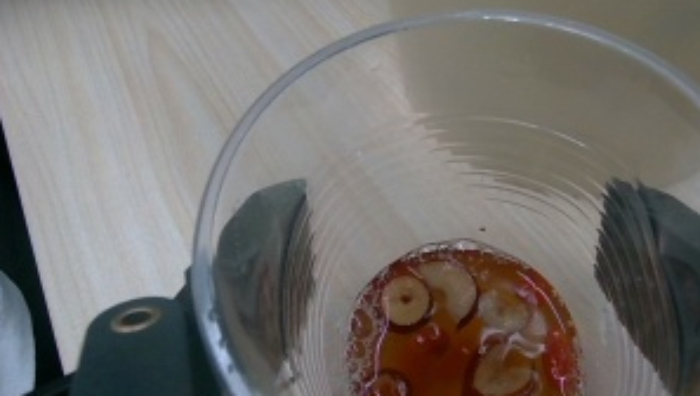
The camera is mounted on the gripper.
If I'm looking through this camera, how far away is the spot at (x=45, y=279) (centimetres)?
Looks like 17.5 cm.

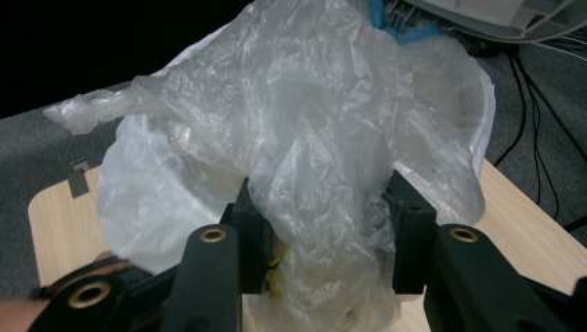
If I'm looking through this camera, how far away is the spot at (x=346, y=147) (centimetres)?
Looks like 7.9 cm.

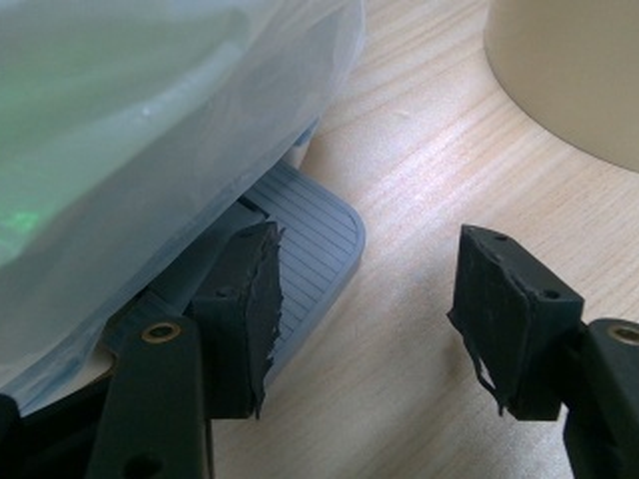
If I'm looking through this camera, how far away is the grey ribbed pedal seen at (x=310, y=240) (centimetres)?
Looks like 12.4 cm.

